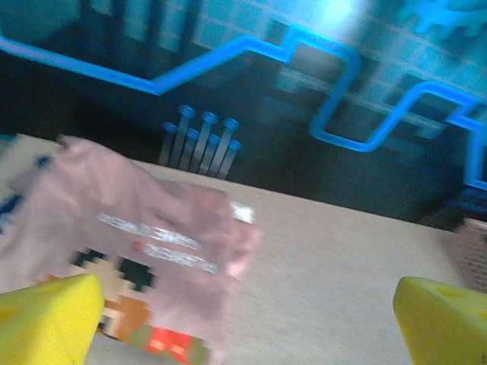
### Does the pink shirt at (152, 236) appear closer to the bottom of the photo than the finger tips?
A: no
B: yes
A

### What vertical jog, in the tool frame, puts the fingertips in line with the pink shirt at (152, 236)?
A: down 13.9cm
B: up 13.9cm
A

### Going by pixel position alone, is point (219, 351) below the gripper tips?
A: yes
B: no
A

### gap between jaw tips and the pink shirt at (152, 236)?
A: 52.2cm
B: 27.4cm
B

